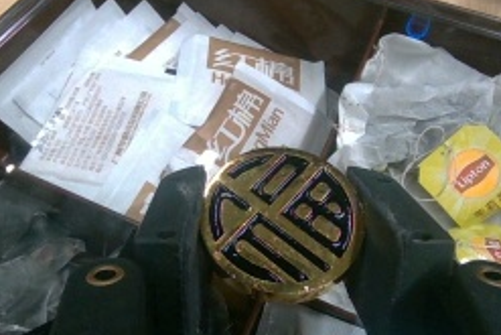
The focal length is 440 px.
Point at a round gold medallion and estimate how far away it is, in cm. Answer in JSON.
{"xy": [282, 226], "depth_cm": 8.8}
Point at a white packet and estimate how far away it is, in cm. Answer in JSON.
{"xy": [209, 55], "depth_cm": 19.2}
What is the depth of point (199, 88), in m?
0.183
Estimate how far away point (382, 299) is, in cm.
8.0
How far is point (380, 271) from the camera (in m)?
0.081
